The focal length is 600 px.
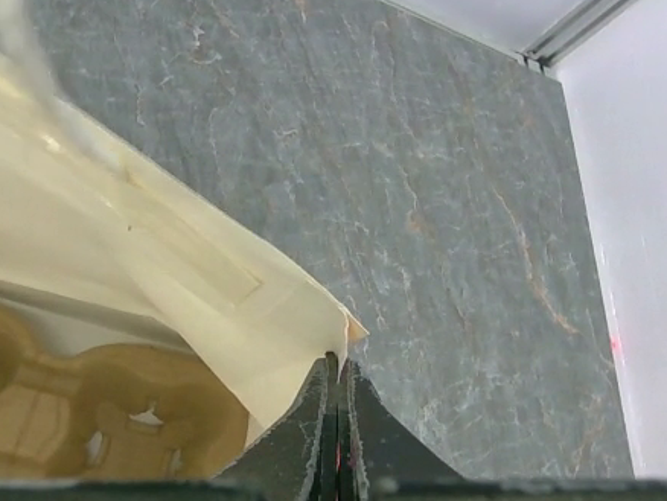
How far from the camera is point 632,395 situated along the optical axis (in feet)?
2.04

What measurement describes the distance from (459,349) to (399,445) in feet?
1.50

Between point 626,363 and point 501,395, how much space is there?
7.75 inches

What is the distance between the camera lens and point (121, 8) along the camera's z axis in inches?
19.09

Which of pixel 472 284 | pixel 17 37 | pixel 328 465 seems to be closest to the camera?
pixel 328 465

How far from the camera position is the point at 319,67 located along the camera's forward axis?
0.57 m

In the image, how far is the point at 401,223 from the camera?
1.809ft

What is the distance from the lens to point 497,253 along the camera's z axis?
0.60 meters

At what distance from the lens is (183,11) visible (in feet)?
1.69

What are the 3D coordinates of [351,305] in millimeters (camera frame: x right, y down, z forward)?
(15, 46, 490)

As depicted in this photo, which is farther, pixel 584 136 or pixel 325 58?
pixel 584 136

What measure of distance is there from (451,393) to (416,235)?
0.15 m

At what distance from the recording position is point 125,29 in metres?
0.48

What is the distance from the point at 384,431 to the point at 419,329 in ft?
1.40

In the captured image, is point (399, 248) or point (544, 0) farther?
point (544, 0)

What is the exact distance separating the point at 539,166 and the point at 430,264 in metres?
0.23

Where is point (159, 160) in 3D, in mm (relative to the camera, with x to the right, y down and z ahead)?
(-129, -66, 451)

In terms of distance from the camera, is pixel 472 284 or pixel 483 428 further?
pixel 472 284

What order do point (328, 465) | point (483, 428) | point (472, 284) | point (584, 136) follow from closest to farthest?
1. point (328, 465)
2. point (483, 428)
3. point (472, 284)
4. point (584, 136)

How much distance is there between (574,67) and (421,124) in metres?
0.31

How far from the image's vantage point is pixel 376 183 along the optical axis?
1.816ft

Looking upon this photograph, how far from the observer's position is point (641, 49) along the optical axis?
2.311 ft

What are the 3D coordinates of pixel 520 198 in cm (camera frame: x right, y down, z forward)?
(20.5, -5.6, 65.3)
